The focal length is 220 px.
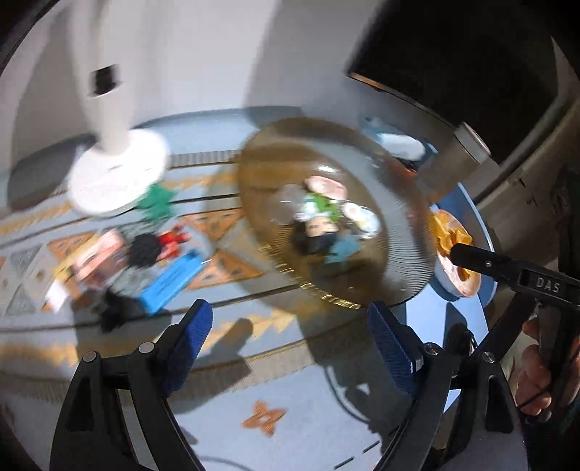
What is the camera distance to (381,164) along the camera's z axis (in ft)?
1.069

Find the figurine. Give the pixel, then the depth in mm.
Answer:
(319,232), 244 mm

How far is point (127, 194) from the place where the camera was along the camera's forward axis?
0.212m

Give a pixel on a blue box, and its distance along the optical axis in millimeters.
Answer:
(174, 279), 195 millimeters

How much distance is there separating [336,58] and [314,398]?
481 millimetres

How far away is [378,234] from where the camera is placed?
1.049 ft

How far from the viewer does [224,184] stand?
0.915ft

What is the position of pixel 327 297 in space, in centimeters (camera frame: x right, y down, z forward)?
(3.2, 4.5, 17.3)

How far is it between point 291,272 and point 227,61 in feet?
1.019

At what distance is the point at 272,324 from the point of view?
0.217m

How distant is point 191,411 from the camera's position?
151 mm

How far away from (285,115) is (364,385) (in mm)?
433

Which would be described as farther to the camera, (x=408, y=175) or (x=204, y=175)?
(x=408, y=175)

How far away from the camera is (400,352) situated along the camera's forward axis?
2.81 inches

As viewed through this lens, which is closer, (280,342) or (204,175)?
(280,342)

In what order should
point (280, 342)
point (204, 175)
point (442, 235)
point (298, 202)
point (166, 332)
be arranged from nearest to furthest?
1. point (166, 332)
2. point (280, 342)
3. point (298, 202)
4. point (204, 175)
5. point (442, 235)

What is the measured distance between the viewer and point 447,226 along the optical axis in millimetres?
379

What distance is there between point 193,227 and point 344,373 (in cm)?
23.9

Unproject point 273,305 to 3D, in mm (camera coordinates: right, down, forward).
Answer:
(-15, 67, 227)
